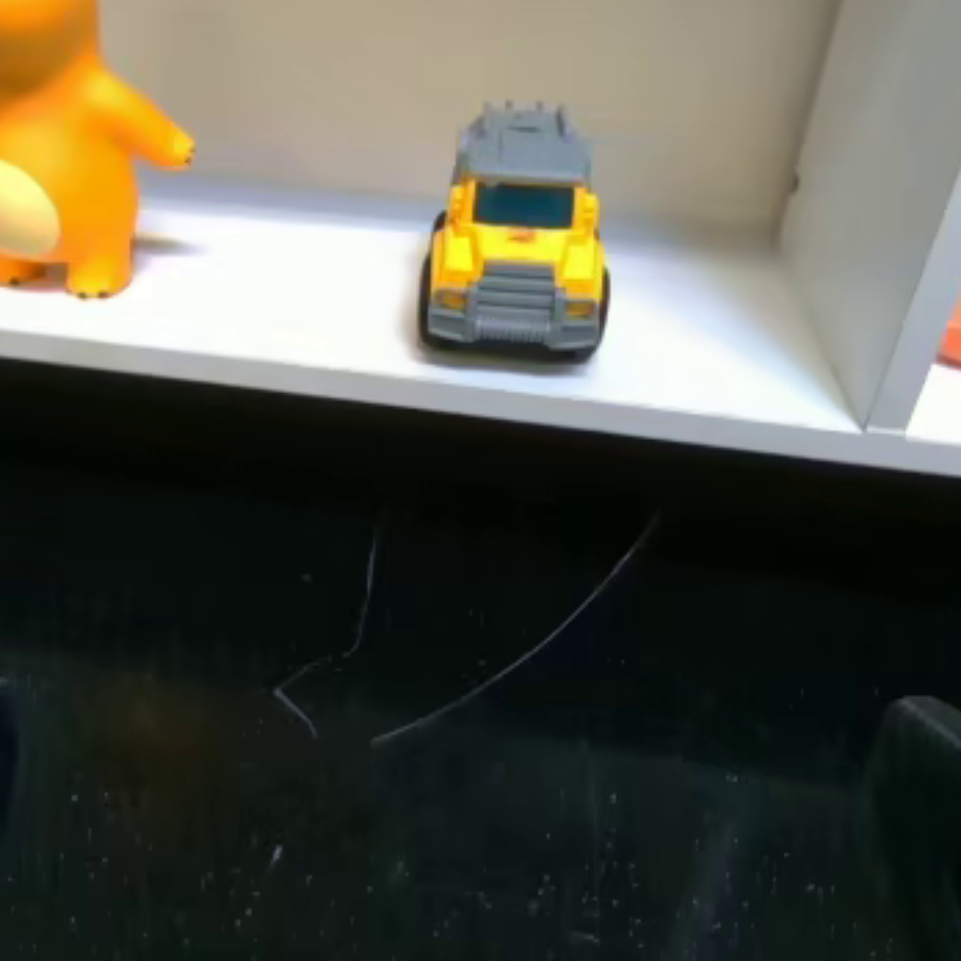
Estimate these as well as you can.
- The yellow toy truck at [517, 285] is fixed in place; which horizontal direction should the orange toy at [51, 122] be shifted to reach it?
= right
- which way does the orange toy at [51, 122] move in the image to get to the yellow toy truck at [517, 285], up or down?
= down
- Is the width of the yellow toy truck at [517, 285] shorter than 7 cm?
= yes
